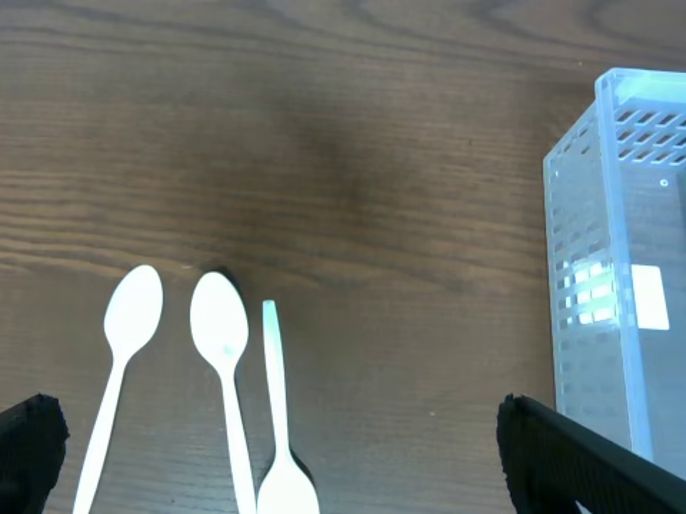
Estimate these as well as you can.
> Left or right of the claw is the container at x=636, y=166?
Right.
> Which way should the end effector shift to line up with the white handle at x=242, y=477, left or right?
Left.
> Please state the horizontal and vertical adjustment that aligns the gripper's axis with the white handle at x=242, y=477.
Left 21 mm / down 182 mm.
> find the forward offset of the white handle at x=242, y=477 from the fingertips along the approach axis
Approximately 131 mm.
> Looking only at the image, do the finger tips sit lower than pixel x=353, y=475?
No.
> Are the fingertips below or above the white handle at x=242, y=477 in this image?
Above.
